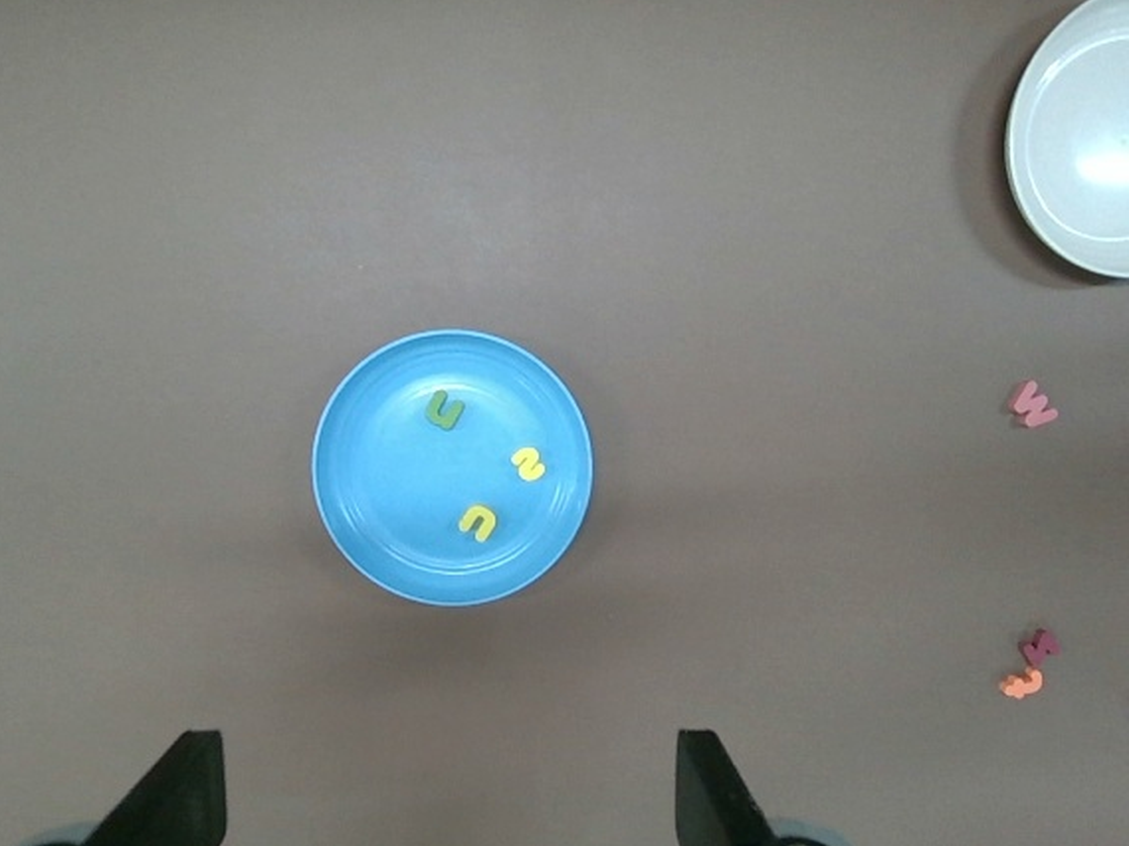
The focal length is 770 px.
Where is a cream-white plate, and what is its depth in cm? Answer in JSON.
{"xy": [1078, 141], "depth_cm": 54.0}
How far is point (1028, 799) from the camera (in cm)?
61.9
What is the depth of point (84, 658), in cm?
57.6
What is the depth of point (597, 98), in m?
0.531
